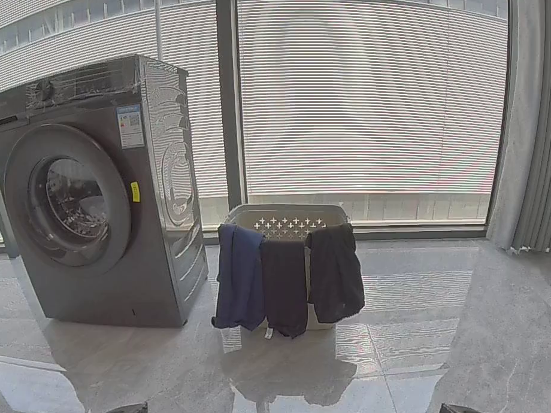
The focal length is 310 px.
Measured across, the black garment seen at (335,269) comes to 14.0 centimetres.
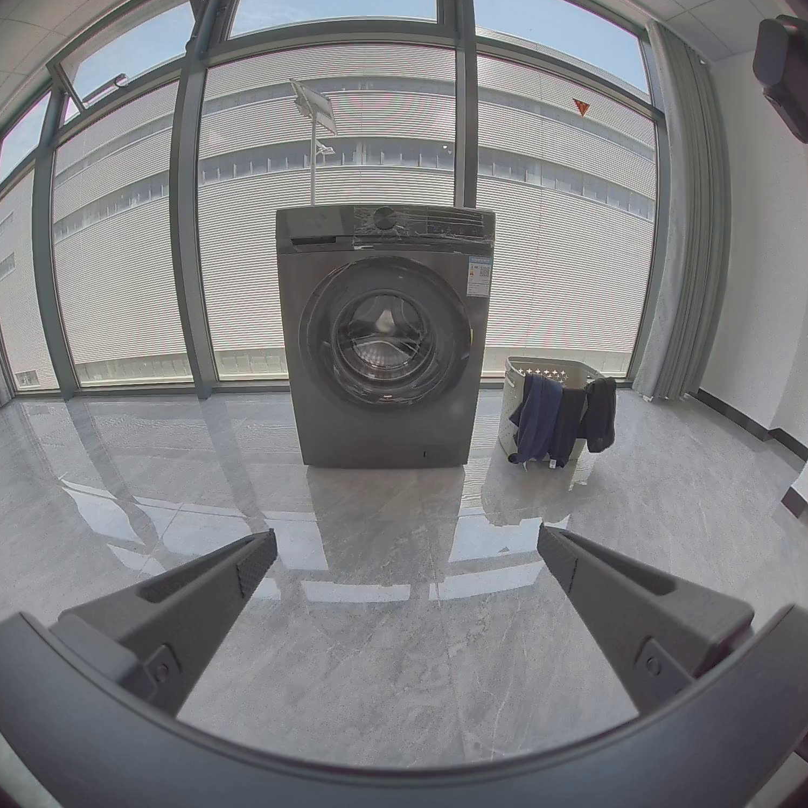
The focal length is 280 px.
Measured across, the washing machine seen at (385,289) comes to 57.4 centimetres.
